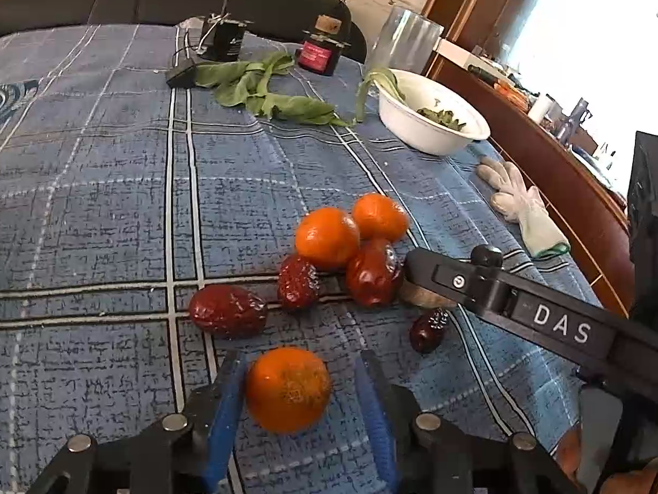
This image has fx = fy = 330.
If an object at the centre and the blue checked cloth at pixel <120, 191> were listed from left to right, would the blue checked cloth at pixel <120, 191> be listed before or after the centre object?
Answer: Before.
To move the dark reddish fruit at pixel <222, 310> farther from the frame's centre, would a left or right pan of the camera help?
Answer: Right.
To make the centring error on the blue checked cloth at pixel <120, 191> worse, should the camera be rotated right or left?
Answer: Right.
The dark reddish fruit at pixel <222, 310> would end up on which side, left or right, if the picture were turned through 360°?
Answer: Left.
